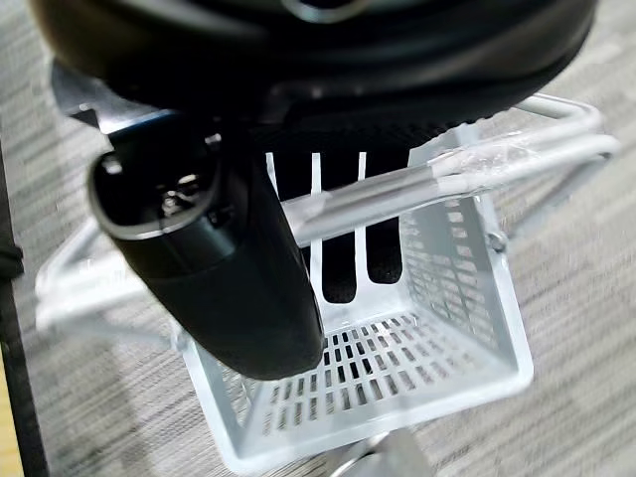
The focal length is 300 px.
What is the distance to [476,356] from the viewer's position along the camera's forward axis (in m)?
0.284

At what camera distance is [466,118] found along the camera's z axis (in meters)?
0.061

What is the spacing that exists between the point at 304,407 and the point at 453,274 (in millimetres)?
195

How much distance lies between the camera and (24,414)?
2.033 feet

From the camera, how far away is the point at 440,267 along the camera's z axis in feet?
1.036

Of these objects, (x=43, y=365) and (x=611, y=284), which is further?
(x=43, y=365)

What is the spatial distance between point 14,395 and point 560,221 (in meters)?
1.200

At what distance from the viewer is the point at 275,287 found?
65 mm

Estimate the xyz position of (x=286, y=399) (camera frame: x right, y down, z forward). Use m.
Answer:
(-0.031, 0.156, 0.307)

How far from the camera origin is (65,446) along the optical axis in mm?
609

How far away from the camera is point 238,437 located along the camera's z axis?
0.263 m

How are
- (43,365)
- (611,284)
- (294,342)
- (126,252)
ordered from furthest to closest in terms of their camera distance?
(43,365) > (611,284) > (294,342) > (126,252)

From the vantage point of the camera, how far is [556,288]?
1.852 ft

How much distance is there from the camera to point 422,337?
1.078 ft

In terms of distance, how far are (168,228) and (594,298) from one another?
2.425 ft

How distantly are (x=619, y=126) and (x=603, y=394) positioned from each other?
1.836 ft

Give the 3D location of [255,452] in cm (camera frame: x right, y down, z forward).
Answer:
(-5.2, 17.6, 25.6)

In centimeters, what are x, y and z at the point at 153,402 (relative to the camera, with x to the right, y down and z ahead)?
(-33.4, 31.7, 61.0)

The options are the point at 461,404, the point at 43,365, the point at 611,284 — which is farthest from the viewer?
the point at 43,365

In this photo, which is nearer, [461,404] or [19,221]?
[461,404]

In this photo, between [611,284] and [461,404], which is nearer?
[461,404]

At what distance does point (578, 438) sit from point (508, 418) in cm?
11.0

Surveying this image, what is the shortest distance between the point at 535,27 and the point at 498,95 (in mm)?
11
